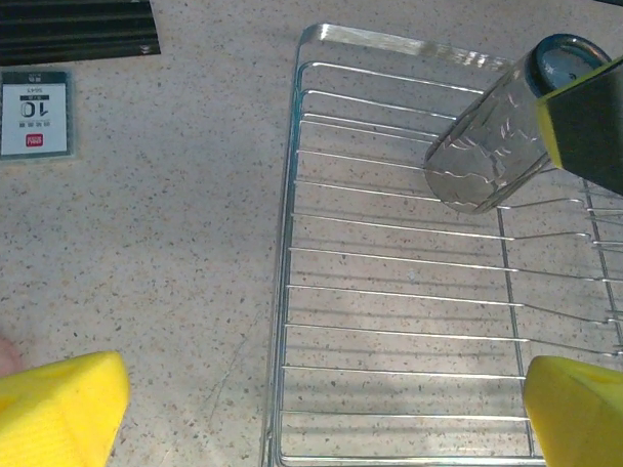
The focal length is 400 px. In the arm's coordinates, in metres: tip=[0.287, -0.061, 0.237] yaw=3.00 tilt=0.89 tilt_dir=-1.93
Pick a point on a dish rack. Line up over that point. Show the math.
Dish rack: at (417, 307)
Where the gripper would land: (250, 386)
Gap right in the picture ≈ 0.140 m
Gap up in the picture ≈ 0.065 m
Picture right, in the arm's axes = (cos(yaw), sin(yaw)) = (cos(3.00), sin(3.00)) = (-0.990, 0.141)
Picture up, in the arm's axes = (-sin(yaw), cos(yaw)) = (-0.141, -0.990)
Move = gap right * picture right + gap up * picture up = 0.140 * (-0.990, 0.141) + 0.065 * (-0.141, -0.990) = (-0.148, -0.045) m
Target = tip + move = (0.287, -0.061) + (-0.148, -0.045) = (0.139, -0.106) m
Length of the move = sqrt((-0.148)^2 + (-0.045)^2) = 0.155 m
Lined up before the move (within 0.02 m)? 0.155 >= 0.02, so no
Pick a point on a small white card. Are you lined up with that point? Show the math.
Small white card: at (35, 115)
Where the gripper would land: (250, 386)
Gap right in the picture ≈ -0.190 m
Gap up in the picture ≈ 0.203 m
Picture right, in the arm's axes = (cos(yaw), sin(yaw)) = (cos(3.00), sin(3.00)) = (-0.990, 0.141)
Picture up, in the arm's axes = (-sin(yaw), cos(yaw)) = (-0.141, -0.990)
Move = gap right * picture right + gap up * picture up = -0.190 * (-0.990, 0.141) + 0.203 * (-0.141, -0.990) = (0.159, -0.228) m
Target = tip + move = (0.287, -0.061) + (0.159, -0.228) = (0.446, -0.289) m
Length of the move = sqrt(0.159^2 + (-0.228)^2) = 0.278 m
Lined up (within 0.02 m)? 0.278 >= 0.02, so no
